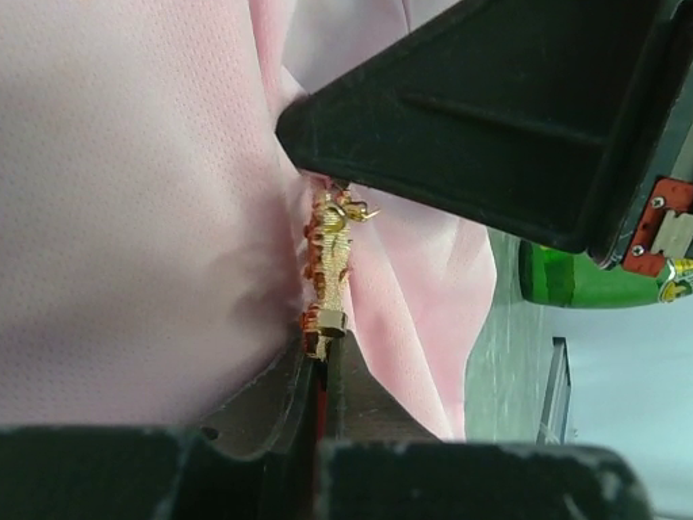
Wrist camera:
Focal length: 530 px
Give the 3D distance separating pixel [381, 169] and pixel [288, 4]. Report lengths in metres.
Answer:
Around 0.048 m, point to point.
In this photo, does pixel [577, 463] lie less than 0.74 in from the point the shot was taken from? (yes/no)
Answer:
no
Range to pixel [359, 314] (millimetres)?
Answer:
About 163 mm from the camera.
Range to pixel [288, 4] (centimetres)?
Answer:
About 13.4 cm from the camera.
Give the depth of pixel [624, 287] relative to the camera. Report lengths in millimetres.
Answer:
Looks like 397 mm.
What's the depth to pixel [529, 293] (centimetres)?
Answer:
Somewhere near 43.9 cm.
